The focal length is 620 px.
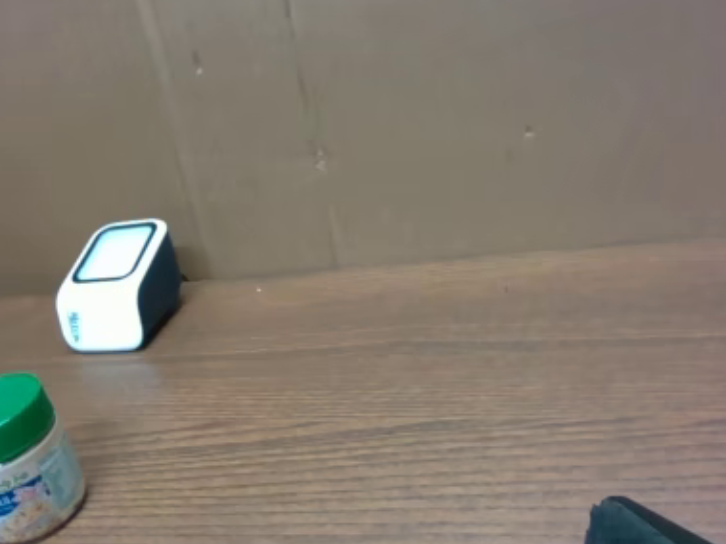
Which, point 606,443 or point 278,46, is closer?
point 606,443

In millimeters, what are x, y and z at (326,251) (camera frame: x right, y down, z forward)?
(-40, -21, 655)

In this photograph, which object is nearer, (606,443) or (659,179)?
(606,443)

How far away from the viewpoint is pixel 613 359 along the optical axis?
17.30 inches

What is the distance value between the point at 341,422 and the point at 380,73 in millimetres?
321

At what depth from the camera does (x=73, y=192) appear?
678mm

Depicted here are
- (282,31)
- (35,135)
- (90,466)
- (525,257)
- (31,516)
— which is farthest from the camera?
(35,135)

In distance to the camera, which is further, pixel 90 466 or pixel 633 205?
pixel 633 205

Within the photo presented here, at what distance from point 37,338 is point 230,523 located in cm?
38.8

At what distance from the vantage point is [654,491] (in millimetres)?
329

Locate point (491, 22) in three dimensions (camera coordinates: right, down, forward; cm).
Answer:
(10.5, -20.8, 54.2)

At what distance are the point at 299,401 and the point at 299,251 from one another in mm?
245

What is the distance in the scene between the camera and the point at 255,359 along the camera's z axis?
0.509 m

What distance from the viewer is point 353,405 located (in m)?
0.431

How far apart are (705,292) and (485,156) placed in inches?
8.28

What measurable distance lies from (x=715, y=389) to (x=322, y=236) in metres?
0.374

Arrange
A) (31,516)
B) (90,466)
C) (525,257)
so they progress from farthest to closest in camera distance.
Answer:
(525,257), (90,466), (31,516)

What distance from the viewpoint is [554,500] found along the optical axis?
1.086 ft

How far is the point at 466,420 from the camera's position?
0.400 meters

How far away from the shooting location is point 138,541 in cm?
33.9

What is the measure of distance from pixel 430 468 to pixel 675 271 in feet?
0.990

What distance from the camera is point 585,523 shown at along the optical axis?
1.031 feet

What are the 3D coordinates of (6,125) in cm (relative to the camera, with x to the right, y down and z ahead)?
(-39.8, -16.5, 65.7)
